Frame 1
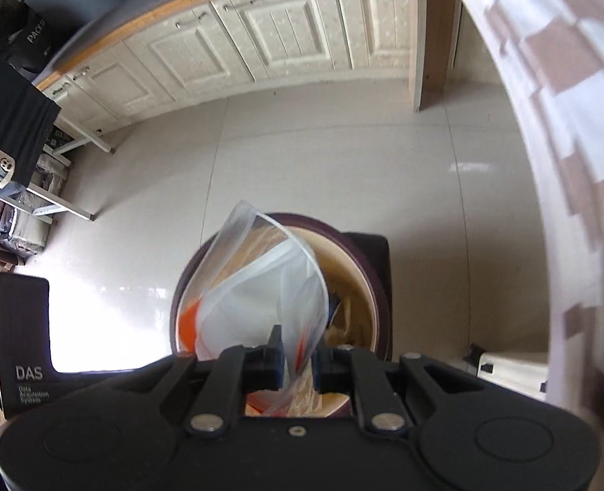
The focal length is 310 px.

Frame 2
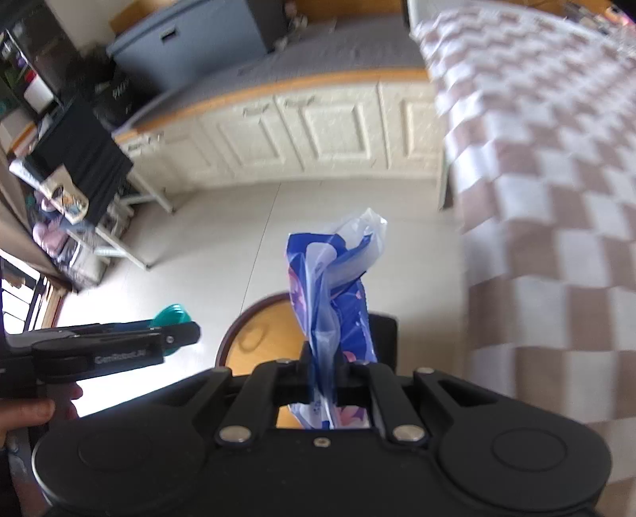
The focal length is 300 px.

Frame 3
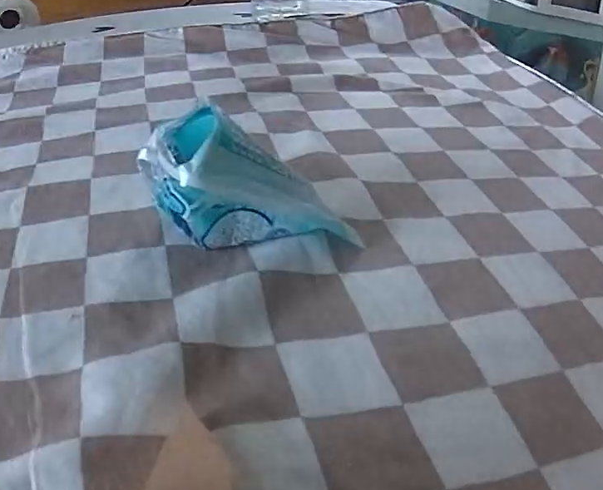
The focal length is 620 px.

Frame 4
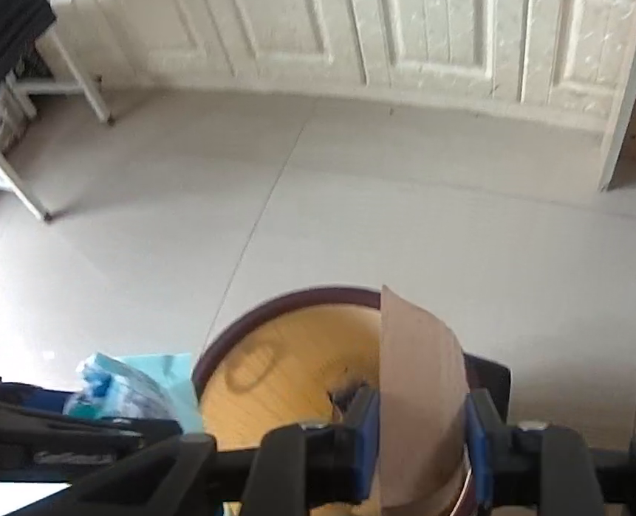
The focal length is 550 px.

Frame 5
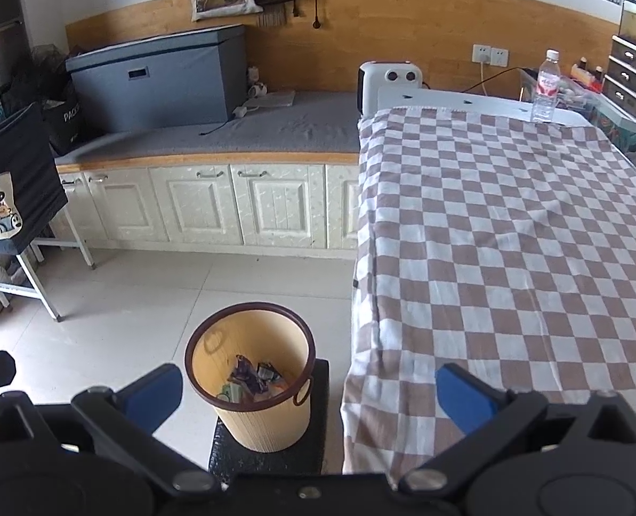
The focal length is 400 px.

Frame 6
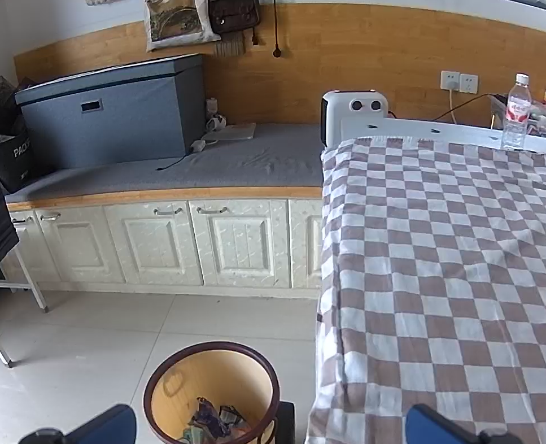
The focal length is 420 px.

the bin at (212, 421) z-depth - 0.775 m
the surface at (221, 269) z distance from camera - 1.585 m
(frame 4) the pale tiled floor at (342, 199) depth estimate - 1.123 m
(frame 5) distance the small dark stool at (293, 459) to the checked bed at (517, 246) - 0.626 m
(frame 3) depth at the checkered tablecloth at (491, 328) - 0.254 m
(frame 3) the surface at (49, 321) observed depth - 0.238 m
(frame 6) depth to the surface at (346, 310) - 0.497 m
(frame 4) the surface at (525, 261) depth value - 0.954 m
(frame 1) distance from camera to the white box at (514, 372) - 0.408 m
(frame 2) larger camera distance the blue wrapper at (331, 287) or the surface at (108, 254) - the surface at (108, 254)
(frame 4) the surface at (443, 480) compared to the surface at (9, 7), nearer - the surface at (443, 480)
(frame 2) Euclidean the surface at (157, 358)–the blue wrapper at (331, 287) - 0.123 m
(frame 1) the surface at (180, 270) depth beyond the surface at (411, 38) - 0.225 m
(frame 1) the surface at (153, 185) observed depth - 1.058 m
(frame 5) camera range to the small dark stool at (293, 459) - 0.787 m
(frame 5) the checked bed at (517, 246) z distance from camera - 0.537 m
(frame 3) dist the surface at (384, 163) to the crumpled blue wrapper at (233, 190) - 0.152 m
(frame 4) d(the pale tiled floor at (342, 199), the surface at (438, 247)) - 0.229 m
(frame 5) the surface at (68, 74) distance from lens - 1.380 m
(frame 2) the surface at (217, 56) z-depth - 0.850 m
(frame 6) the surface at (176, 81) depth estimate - 1.436 m
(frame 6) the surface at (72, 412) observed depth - 1.195 m
